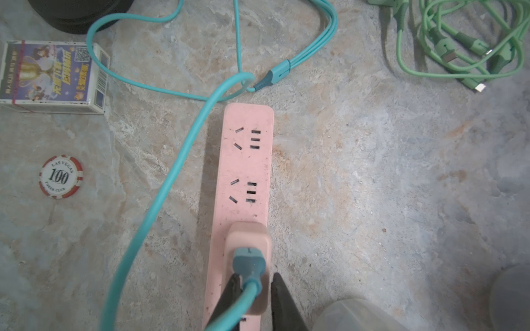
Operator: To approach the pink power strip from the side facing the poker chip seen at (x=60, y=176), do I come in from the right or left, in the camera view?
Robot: left
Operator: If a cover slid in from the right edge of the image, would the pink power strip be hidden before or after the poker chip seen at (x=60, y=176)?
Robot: before
